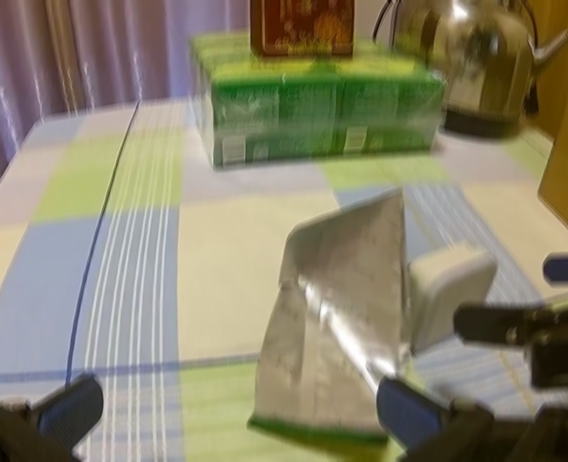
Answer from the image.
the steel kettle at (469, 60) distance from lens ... 0.492 meters
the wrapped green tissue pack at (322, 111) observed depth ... 0.405 meters
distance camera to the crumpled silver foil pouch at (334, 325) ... 0.210 meters
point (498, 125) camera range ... 0.523 meters
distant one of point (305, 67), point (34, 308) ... Point (305, 67)
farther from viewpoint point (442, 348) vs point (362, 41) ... Point (362, 41)
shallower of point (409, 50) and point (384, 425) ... Point (384, 425)
